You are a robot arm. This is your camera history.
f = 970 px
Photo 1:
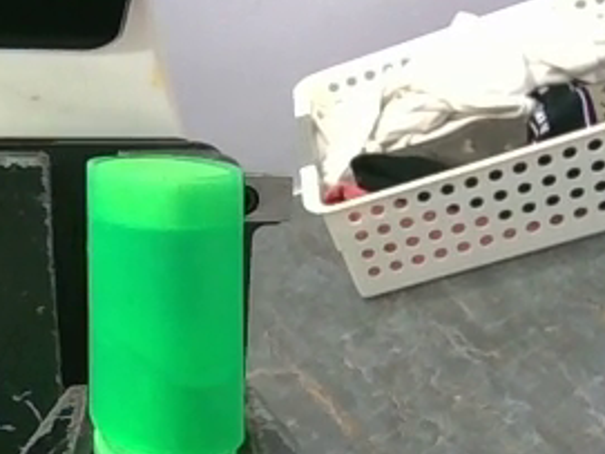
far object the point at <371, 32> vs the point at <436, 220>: The point at <371, 32>.
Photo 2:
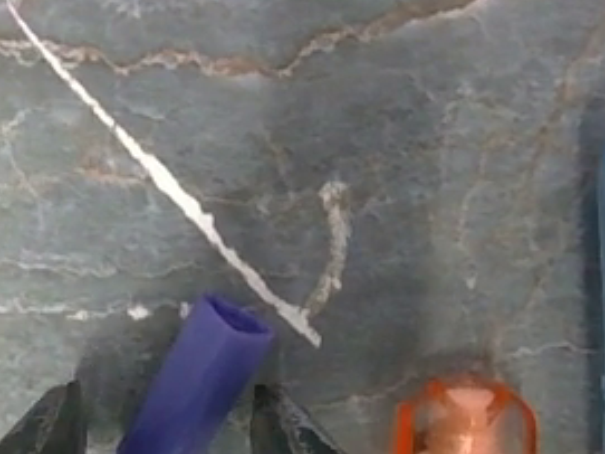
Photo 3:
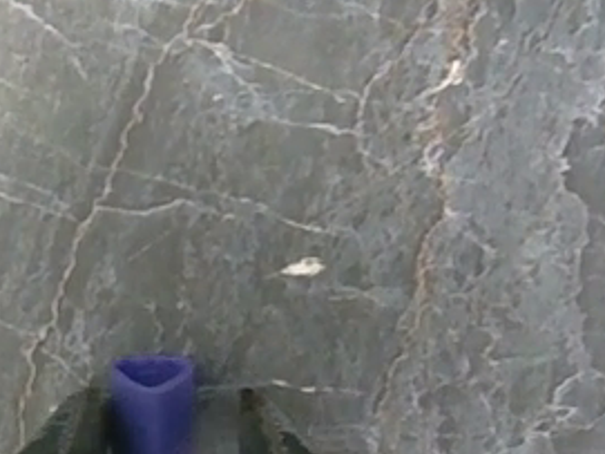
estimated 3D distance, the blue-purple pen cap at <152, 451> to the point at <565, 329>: 7 cm.
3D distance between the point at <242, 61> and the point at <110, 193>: 3 cm.
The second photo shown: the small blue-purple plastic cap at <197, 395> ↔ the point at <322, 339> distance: 2 cm.
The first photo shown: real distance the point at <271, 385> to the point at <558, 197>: 21 cm.
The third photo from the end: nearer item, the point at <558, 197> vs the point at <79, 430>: The point at <79, 430>.
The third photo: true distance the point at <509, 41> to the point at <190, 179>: 5 cm.
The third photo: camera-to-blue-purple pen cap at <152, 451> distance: 14 cm.
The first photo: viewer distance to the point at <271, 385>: 62 cm.
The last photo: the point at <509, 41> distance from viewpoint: 14 cm.
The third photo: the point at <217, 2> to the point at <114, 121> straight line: 2 cm.
